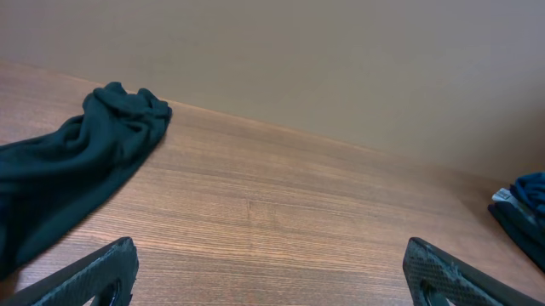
how much farther is pixel x=42, y=54 compared to pixel x=267, y=240
(in centimetres) Number only. 17.3
For pixel x=395, y=154 and the plain beige wall at x=341, y=60, whose distance to the camera is larger? pixel x=395, y=154
Distance of pixel x=164, y=143 from the lens? (in centimetres) Number only. 44.4
What is the depth value of pixel x=417, y=86? (in centimetres) Number only. 62.8
Estimate the true distance between pixel x=400, y=271 and the plain beige wall at x=341, y=60. (in centimetres) Number only. 41.1
Please report how much more distance separates the camera from pixel x=334, y=82 than from pixel x=400, y=271. (in centimetres) Number only. 23.7
Report the point-to-point distance between pixel x=267, y=240 and pixel x=417, y=86. (in centimetres) Number only. 51.6
how far away is pixel x=395, y=154 from pixel x=334, y=82
(in centimetres) Number only. 28.2
